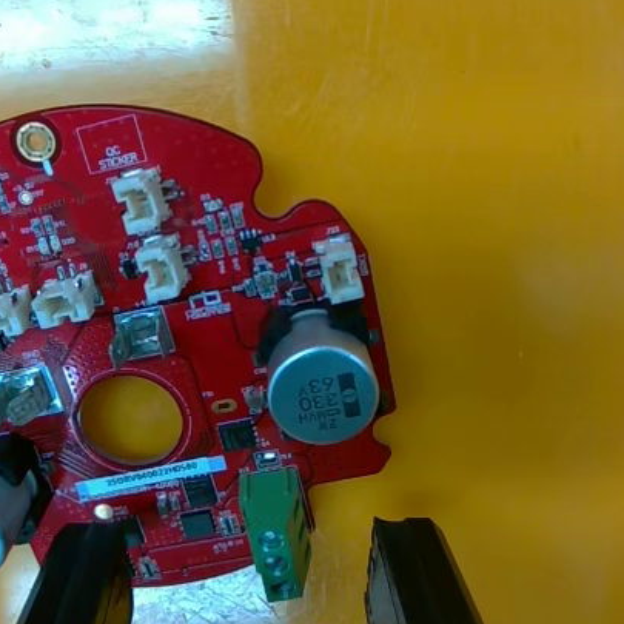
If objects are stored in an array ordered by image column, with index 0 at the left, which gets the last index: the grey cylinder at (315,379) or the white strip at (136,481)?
the grey cylinder
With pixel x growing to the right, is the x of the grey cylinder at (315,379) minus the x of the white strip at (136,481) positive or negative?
positive
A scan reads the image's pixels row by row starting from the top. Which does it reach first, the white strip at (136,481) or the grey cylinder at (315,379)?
the grey cylinder
